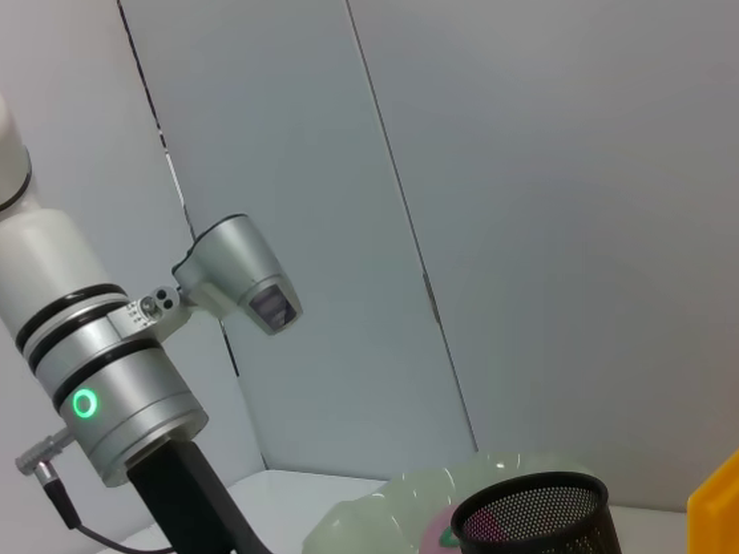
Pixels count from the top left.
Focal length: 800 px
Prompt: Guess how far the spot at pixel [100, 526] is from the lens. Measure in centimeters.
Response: 91.5 centimeters

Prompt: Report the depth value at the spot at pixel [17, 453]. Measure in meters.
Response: 0.873 meters

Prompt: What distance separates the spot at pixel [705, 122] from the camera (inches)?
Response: 19.6 inches

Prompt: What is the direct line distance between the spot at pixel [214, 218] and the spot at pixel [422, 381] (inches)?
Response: 14.1 inches

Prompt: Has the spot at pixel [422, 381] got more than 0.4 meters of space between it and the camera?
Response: Yep

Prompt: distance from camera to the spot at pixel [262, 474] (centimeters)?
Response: 101.8 centimeters

